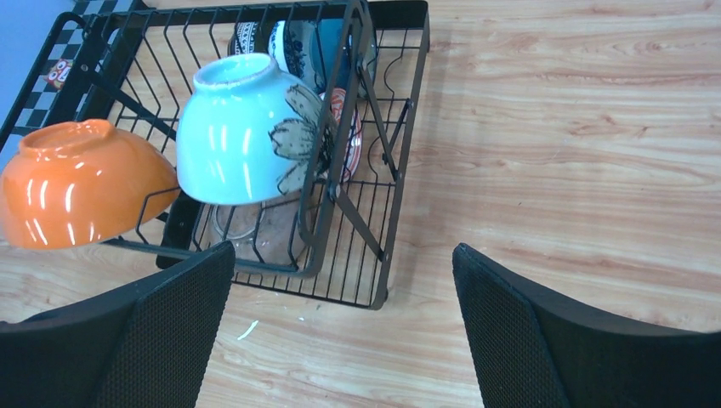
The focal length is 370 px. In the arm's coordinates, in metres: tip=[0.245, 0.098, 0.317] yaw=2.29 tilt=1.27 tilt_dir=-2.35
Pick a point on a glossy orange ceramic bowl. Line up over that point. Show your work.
Glossy orange ceramic bowl: at (83, 172)
Where the gripper would land: (413, 318)
Gap right in the image ≈ -0.180 m
Gap up in the image ≈ 0.067 m
Image right, in the arm's axes = (cos(yaw), sin(yaw)) = (cos(2.29), sin(2.29)) = (-0.659, 0.752)
Image up, in the arm's axes = (-sin(yaw), cos(yaw)) = (-0.752, -0.659)
Move = gap right · image right + gap up · image up = -0.180 · (-0.659, 0.752) + 0.067 · (-0.752, -0.659) = (0.068, -0.180) m
New position = tip + move = (0.245, 0.098) + (0.068, -0.180) = (0.313, -0.082) m
Distance to move = √(0.068² + (-0.180)²) = 0.192 m
Lined up before the move (within 0.02 m)? 0.192 ≥ 0.02, so no
